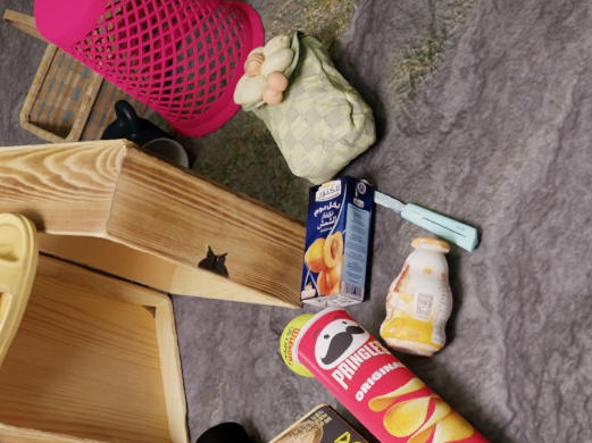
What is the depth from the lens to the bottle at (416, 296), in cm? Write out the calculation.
Edges: (431, 237), (409, 353)
Actual size parallel to the image plane ≈ 11.2 cm
Apparent size = √((431 − 409)² + (353 − 237)²) = 118 px
Focal length ≈ 1040 px
Distance = focal length × actual size ÷ apparent size = 1040 × 11.2 ÷ 118 = 98.7 cm
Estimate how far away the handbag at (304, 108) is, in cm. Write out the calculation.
Edges: (257, 47), (351, 162)
Actual size parallel to the image plane ≈ 16.0 cm
Apparent size = √((351 − 257)² + (162 − 47)²) = 149 px
Distance = focal length × actual size ÷ apparent size = 1040 × 16.0 ÷ 149 = 111.7 cm
